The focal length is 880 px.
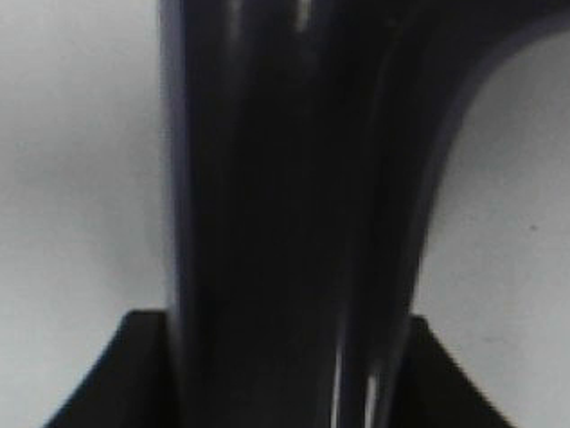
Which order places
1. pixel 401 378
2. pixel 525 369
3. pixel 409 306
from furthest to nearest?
pixel 525 369
pixel 409 306
pixel 401 378

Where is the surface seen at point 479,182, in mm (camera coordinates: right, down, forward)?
(29, -5, 132)

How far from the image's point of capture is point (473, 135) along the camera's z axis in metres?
0.128

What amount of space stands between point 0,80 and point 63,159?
1.5 centimetres

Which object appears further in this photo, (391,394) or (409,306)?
(409,306)

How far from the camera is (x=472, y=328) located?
144mm

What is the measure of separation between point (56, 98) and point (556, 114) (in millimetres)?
71

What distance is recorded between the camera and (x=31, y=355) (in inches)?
5.82

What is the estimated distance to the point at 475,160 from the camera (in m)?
0.130

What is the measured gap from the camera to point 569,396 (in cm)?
15.0

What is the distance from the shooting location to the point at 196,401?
11.2cm

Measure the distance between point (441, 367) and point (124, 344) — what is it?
1.46 inches

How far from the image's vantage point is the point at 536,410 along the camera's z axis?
152mm

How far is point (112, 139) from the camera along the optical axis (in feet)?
0.423

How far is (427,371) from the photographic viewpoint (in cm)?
10.1

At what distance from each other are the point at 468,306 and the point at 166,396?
0.056m

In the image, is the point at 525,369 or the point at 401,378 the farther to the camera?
the point at 525,369

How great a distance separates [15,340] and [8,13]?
55 mm

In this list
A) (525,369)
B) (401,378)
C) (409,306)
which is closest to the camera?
(401,378)

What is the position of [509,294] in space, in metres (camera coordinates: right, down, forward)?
(0.035, 0.012, 0.141)

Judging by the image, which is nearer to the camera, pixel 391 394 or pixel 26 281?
pixel 391 394

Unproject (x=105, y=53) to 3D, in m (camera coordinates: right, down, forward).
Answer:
(-0.025, -0.023, 0.123)

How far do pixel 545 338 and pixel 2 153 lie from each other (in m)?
0.089
